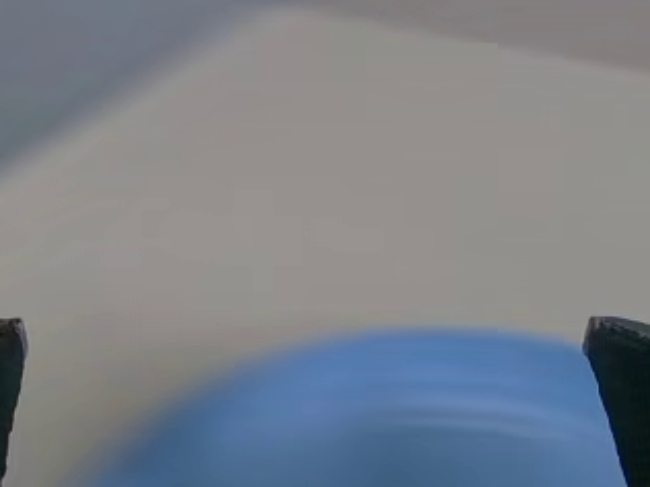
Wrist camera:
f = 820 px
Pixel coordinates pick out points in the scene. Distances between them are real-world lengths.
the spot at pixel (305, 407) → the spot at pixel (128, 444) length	1.7 inches.
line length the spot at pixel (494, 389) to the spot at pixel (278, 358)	2.1 inches.
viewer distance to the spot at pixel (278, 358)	7.8 inches.
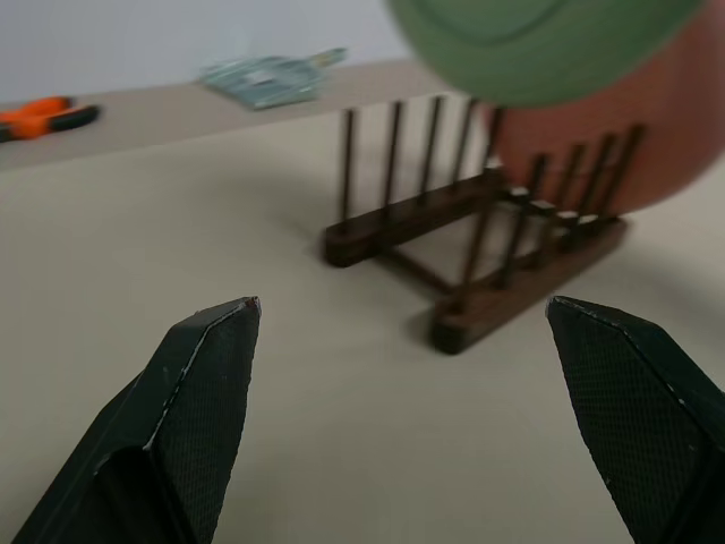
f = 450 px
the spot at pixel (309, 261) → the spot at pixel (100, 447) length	8.7 inches.
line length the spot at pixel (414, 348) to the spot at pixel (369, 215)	4.2 inches.
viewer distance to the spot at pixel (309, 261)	10.9 inches.
